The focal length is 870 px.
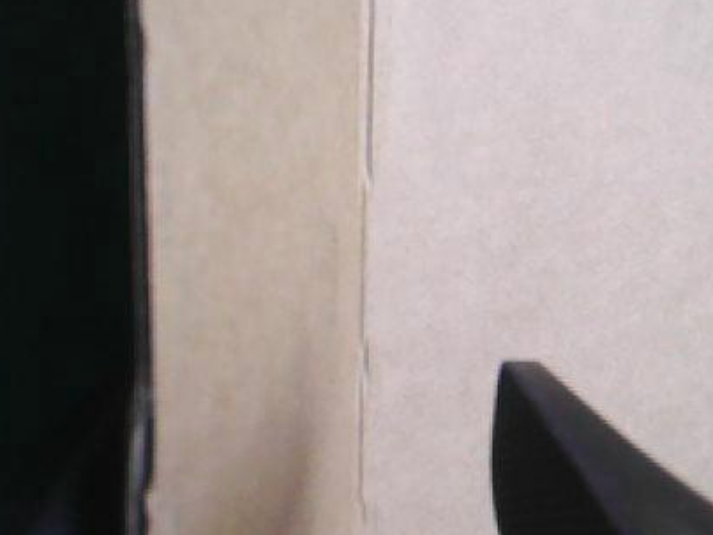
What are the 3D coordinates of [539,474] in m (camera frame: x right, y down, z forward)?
(0.020, 0.023, 0.102)

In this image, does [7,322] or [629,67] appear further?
[629,67]

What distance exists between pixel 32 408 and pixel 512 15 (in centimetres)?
12.4

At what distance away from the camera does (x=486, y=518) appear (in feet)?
0.71

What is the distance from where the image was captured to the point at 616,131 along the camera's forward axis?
213 mm

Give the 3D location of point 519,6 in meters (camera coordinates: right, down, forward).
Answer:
(0.035, -0.056, 0.187)

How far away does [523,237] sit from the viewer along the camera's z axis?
204mm

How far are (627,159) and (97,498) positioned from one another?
16.3cm

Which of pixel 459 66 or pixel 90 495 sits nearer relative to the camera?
pixel 90 495

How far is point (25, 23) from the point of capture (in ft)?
0.43

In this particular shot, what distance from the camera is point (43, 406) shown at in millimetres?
147

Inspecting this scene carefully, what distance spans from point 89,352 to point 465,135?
3.53 inches

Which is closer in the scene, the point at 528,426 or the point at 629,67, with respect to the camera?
the point at 528,426

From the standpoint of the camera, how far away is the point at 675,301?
0.789ft

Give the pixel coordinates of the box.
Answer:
(604, 87)

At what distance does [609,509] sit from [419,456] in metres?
0.12

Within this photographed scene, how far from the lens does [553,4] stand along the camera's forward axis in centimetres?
19.2

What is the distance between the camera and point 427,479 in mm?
203
